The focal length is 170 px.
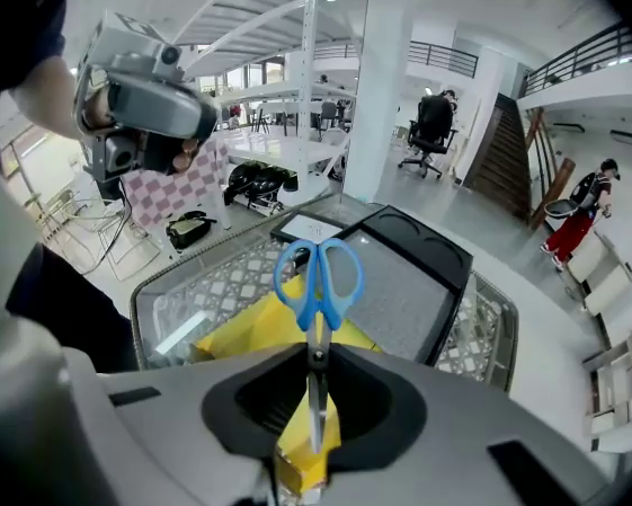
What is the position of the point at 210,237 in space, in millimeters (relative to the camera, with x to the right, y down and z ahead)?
(-929, -145, 1365)

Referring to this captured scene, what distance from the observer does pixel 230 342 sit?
0.204 meters

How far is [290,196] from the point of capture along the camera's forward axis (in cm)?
120.0

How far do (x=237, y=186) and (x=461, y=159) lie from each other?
3220 millimetres

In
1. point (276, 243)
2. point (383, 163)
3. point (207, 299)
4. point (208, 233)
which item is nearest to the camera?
point (207, 299)

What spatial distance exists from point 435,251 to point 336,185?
1396 mm

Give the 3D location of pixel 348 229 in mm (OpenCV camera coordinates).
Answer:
(54, -39, 276)

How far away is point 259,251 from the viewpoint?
354 millimetres

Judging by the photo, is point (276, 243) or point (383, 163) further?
point (383, 163)

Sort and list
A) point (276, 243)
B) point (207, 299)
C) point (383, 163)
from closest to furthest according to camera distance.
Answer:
point (207, 299) → point (276, 243) → point (383, 163)

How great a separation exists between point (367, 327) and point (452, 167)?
3.690 meters

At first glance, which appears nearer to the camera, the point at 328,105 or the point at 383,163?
the point at 383,163

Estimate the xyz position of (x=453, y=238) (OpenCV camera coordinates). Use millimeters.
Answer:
(1044, -123, 1081)

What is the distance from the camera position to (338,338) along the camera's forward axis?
0.216 metres

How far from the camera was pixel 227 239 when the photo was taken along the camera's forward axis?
0.360 metres

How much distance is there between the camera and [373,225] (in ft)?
0.937

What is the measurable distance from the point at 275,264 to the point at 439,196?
2.090 metres

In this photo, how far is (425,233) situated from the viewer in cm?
28.1

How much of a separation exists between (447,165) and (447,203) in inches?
73.55

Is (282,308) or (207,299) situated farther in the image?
(207,299)

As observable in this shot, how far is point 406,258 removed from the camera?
0.252 m

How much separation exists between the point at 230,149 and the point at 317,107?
11.761 feet

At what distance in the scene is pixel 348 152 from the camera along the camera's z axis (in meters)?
1.139
